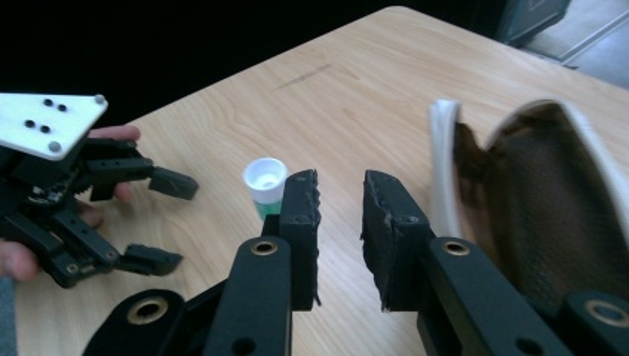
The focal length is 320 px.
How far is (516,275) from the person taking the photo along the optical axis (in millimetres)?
187

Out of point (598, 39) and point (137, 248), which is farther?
point (598, 39)

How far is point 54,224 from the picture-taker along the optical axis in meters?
0.210

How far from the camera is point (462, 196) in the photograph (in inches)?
10.80

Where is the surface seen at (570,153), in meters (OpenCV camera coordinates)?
(0.141, -0.013, 0.176)

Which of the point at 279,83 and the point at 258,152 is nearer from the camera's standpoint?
the point at 258,152

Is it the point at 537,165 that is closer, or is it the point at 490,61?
the point at 537,165

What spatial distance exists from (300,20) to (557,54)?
4.356 feet

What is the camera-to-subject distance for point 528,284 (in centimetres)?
17.1

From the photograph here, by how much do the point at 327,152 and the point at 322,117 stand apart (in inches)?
2.14

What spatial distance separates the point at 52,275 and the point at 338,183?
22.2 centimetres

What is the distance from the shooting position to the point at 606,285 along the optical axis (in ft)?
0.472

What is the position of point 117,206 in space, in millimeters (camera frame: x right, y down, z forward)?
(-190, 28, 311)

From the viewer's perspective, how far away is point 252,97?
40.5 centimetres

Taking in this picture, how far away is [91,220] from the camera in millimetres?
267

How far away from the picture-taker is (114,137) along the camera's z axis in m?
0.275

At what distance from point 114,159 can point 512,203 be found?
0.293m
